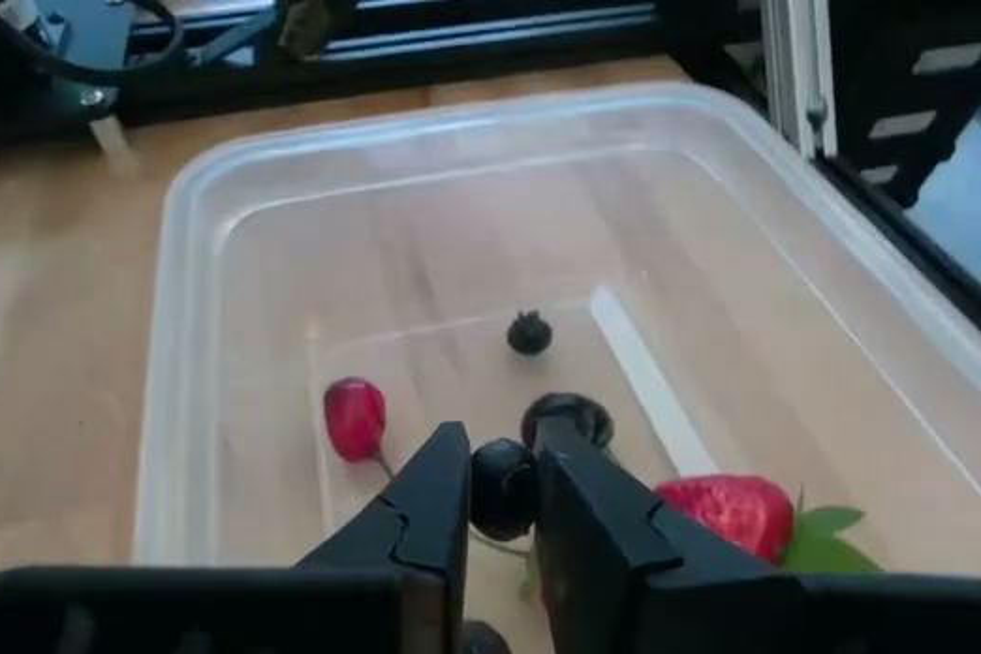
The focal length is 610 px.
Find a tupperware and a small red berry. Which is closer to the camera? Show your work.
Tupperware: at (177, 245), depth ≈ 25.5 cm
Small red berry: at (354, 414), depth ≈ 18.8 cm
Depths: 18.8 < 25.5
Answer: small red berry
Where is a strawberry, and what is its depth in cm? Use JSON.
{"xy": [726, 517], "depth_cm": 15.9}
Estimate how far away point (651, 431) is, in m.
0.202
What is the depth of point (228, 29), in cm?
31.9
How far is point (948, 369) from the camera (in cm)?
21.4
